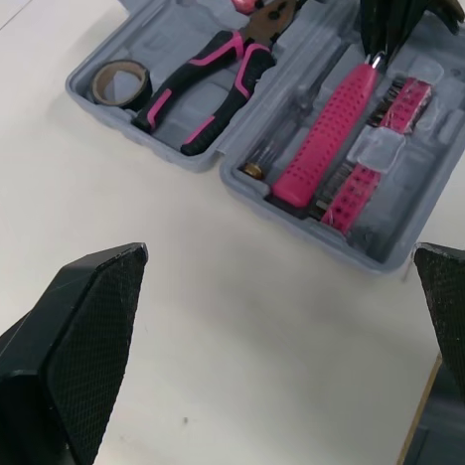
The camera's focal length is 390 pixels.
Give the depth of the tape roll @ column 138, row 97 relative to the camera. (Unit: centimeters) I'd say 26.9 centimeters.
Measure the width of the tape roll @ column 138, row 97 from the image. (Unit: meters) That'd be about 0.043 meters.
